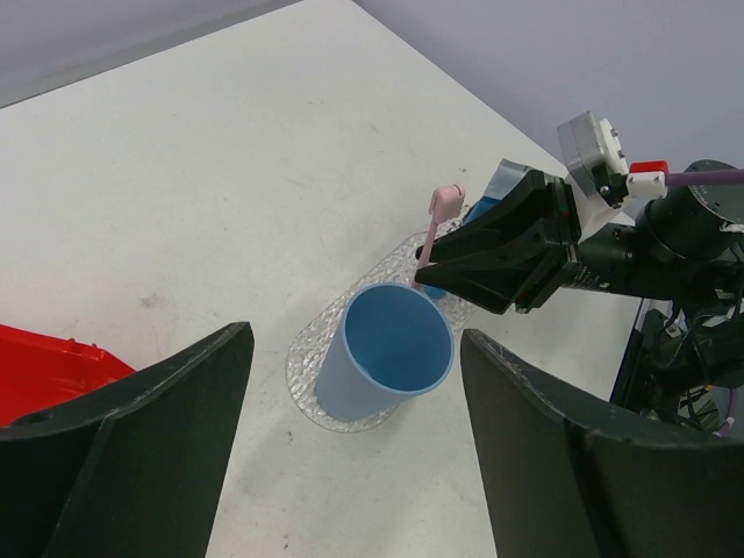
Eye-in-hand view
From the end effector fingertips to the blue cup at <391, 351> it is 26.0 cm.
